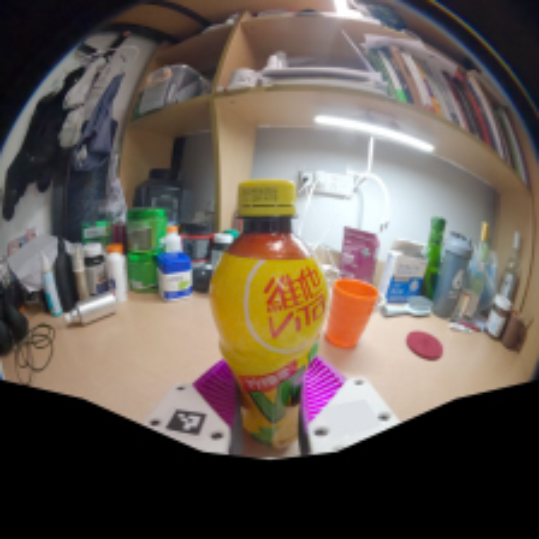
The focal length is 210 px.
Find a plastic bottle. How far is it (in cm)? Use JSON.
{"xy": [273, 326], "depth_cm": 7.7}
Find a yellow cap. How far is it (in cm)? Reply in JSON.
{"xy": [265, 198], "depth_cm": 7.9}
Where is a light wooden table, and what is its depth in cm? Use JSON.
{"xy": [133, 362], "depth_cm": 21.0}
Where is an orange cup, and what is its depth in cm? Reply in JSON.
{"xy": [352, 311], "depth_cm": 27.9}
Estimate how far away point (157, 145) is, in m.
0.620
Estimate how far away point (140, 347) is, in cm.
24.0
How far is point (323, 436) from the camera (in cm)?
5.7
